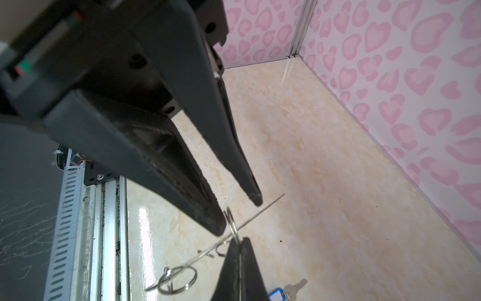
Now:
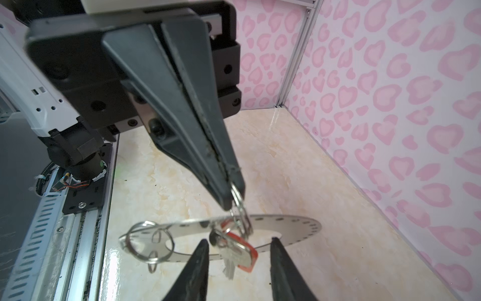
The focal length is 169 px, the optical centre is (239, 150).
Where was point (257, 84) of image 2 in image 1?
[267, 30]
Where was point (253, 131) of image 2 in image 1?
[263, 88]
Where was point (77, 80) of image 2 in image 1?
moved
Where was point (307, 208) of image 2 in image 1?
[320, 169]
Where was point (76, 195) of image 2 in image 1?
[93, 167]
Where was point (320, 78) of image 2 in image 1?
[343, 15]
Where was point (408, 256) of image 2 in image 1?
[426, 213]
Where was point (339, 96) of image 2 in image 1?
[366, 37]
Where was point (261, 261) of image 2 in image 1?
[272, 221]
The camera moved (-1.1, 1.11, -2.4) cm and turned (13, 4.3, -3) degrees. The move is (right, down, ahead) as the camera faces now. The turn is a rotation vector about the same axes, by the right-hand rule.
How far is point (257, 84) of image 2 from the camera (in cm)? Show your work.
In image 1: (267, 30)
Lens distortion: small, but non-square pixels can throw off triangulation
Depth: about 81.4 cm
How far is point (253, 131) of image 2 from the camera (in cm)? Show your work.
In image 1: (263, 88)
Lens distortion: small
Without the rotation = (263, 88) rotated by (-13, -4.3, 3) degrees = (251, 130)
Parallax in x = 251 - 253 = -2 px, too small to triangulate
Depth: about 67.8 cm
